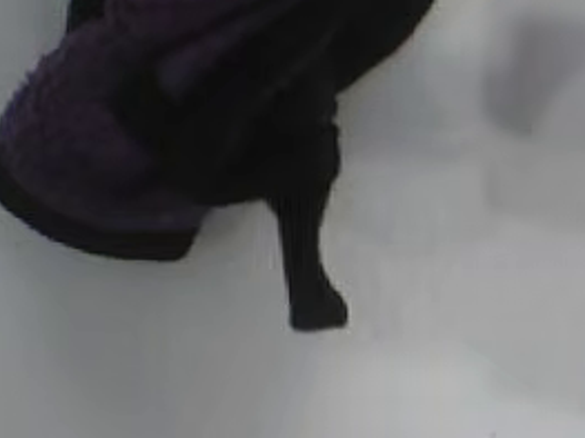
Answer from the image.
If I drew a straight line from the point at (25, 421) to the point at (261, 36), how long would it be?
[A] 6.0 cm [B] 10.7 cm
[B]

Judge whether the point at (107, 327) lies more than 44 cm away from the camera.
[A] No [B] Yes
[A]

Say whether the point at (54, 285) is located less than 30 cm from the camera that shot this.
[A] No [B] Yes
[B]

Need depth of the point at (41, 123) from the camera.
[A] 6.9 cm [B] 10.7 cm [C] 16.6 cm [D] 25.8 cm
[C]

does the point at (25, 421) exceed 10 cm in distance from the camera
[A] No [B] Yes
[B]

Please report the distance between the lens and the point at (90, 339).
[A] 21.4 cm [B] 87.4 cm [C] 43.2 cm
[A]

